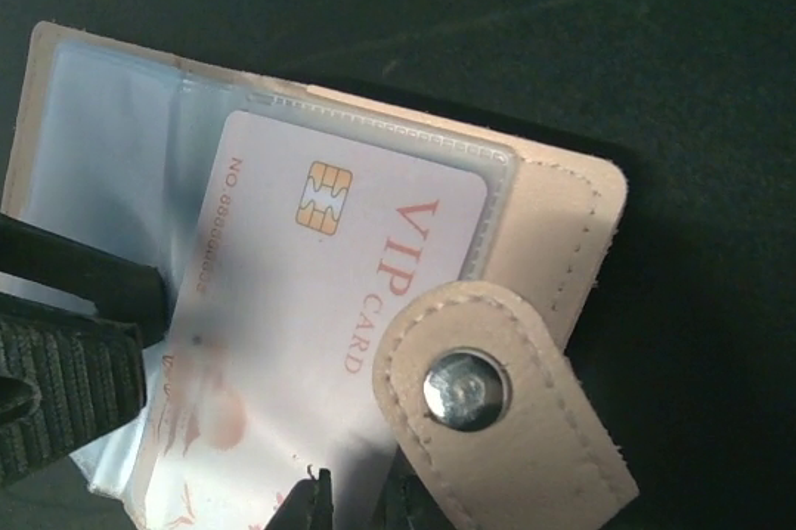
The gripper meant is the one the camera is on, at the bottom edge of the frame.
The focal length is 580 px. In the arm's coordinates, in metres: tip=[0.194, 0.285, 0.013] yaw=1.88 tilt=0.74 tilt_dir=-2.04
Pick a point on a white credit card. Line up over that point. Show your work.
White credit card: at (327, 231)
Where the gripper would land: (361, 507)
Offset right in the image ≈ -0.006 m
Offset up in the image ≈ 0.047 m
Image right, in the arm's axes = (cos(yaw), sin(yaw)) = (cos(1.88), sin(1.88)) = (-0.304, 0.953)
Image up, in the arm's axes = (-sin(yaw), cos(yaw)) = (-0.953, -0.304)
Move = offset right · image right + offset up · image up = -0.006 · (-0.304, 0.953) + 0.047 · (-0.953, -0.304) = (-0.043, -0.020) m
Goal = tip + move = (0.194, 0.285) + (-0.043, -0.020) = (0.151, 0.265) m
Distance to move = √((-0.043)² + (-0.020)²) = 0.047 m
Already lined up (within 0.02 m)? 0.047 ≥ 0.02, so no
